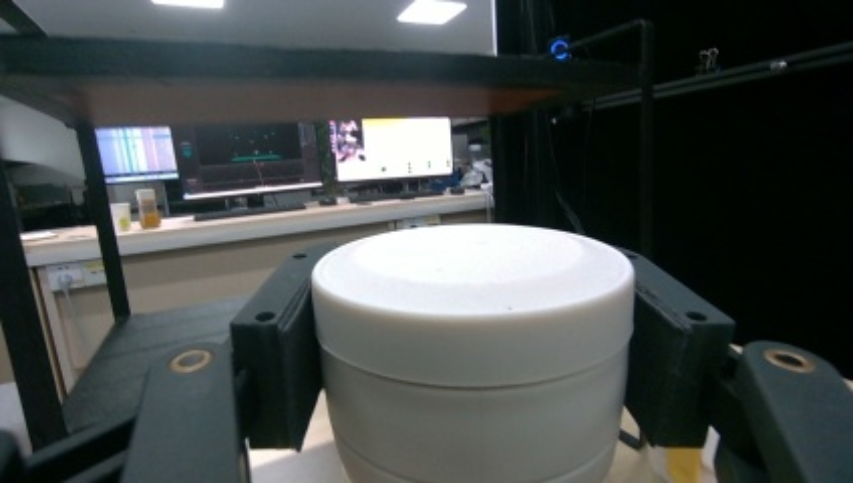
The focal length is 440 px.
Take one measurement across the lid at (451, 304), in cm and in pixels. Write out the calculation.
Physical size ≈ 5.3 cm
Endpoints: (314, 304), (630, 304)
Apparent size = 630 - 314 = 316 px
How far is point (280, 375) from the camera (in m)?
0.073
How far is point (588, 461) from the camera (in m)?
0.072
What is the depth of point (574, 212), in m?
1.420
